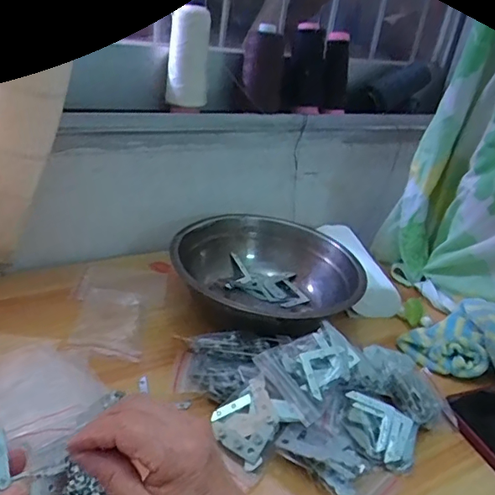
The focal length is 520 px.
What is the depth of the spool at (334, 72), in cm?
74.5
